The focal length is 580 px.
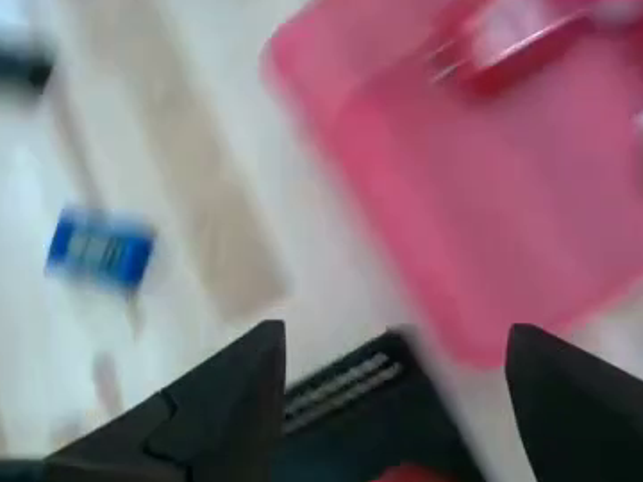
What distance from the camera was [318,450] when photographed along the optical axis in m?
0.296

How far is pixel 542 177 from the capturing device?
293 millimetres

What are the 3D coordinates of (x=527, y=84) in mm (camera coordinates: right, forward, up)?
(110, 307, 83)

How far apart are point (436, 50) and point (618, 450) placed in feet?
0.955

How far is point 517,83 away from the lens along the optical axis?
0.306m

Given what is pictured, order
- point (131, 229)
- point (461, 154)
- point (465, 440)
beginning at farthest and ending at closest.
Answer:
point (131, 229) → point (461, 154) → point (465, 440)

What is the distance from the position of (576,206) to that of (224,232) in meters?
0.195

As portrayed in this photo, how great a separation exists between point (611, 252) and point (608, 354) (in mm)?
48

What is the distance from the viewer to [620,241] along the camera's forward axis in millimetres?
272

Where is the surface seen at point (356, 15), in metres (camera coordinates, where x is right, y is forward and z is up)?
(0.018, 0.296, 0.115)

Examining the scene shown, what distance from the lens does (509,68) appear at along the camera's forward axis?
293 millimetres

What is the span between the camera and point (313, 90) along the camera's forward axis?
1.041 feet

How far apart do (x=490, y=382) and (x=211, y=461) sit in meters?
0.235

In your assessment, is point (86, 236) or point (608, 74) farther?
point (86, 236)

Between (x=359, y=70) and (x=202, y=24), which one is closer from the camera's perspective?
(x=359, y=70)

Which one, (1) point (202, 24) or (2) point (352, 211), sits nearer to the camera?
(2) point (352, 211)

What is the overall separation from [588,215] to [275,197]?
0.169 metres

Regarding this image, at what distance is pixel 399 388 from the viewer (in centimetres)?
28.8

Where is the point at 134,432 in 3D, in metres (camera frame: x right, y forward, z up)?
(-0.021, 0.065, -0.021)

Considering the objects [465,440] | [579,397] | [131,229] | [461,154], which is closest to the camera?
[579,397]

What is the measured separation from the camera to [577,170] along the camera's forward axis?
0.288 meters

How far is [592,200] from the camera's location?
281mm

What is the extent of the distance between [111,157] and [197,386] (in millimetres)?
346
